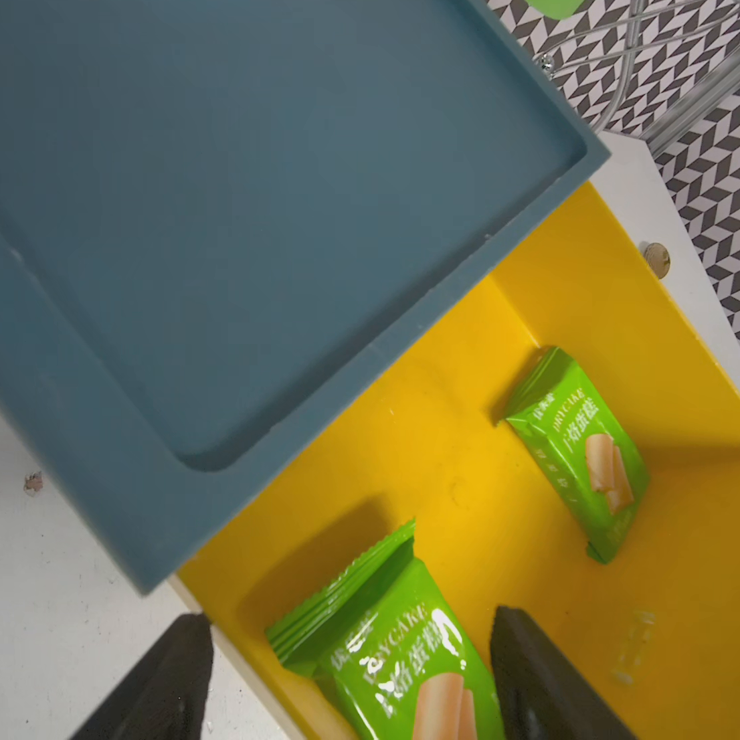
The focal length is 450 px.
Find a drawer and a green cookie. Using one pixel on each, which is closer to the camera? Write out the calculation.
Drawer: at (451, 436), depth ≈ 20.8 cm
Green cookie: at (393, 661), depth ≈ 15.3 cm
Compare the depths: 15.3 < 20.8
Closer to the camera: green cookie
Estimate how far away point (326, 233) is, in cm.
12.2
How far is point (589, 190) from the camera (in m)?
0.193
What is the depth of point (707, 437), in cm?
21.3
